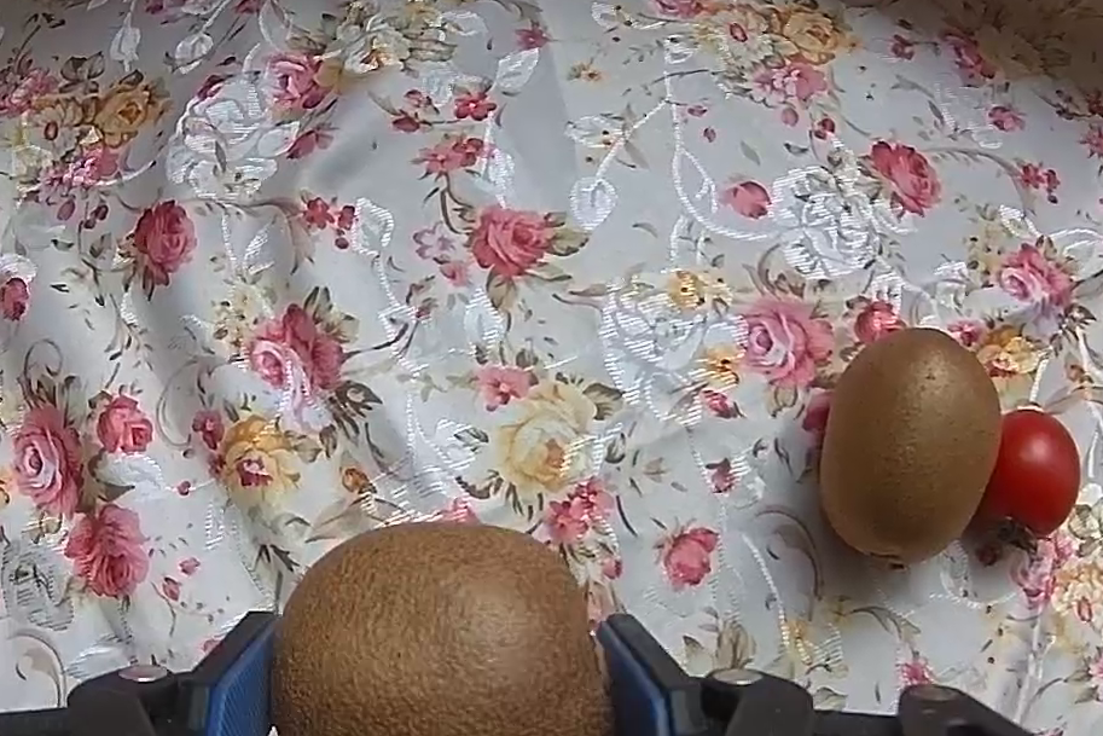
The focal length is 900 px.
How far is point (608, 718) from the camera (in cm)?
12.5
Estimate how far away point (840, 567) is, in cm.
22.2
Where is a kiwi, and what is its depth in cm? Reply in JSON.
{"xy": [445, 682], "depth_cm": 11.7}
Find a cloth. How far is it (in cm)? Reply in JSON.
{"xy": [318, 216], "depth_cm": 25.1}
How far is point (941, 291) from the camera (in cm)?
24.1
